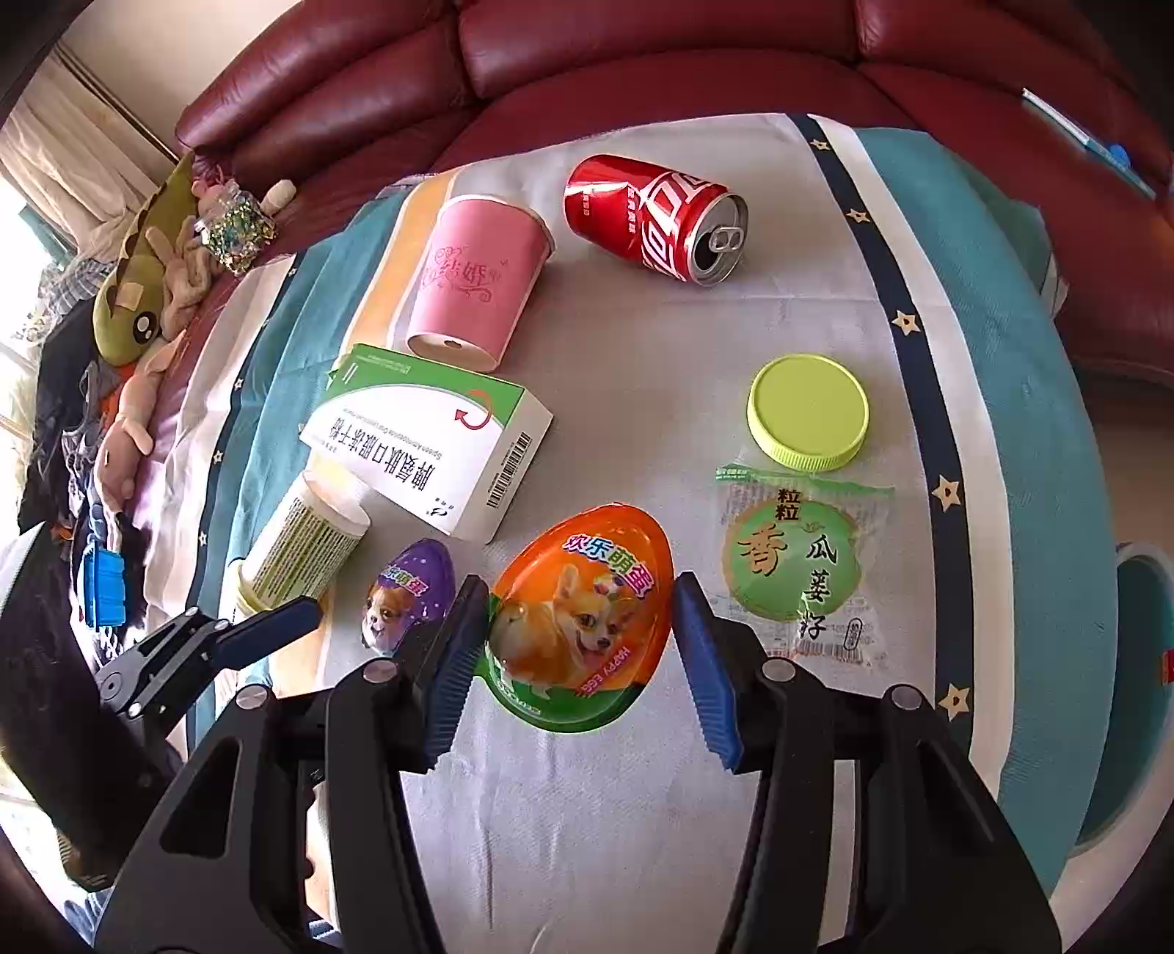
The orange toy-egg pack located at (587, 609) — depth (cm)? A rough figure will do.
11 centimetres

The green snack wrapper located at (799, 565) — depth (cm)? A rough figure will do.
13 centimetres

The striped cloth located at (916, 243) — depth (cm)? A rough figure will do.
19 centimetres

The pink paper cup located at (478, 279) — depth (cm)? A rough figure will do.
21 centimetres

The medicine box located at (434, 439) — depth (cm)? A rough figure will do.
20 centimetres

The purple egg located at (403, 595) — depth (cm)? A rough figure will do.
19 centimetres

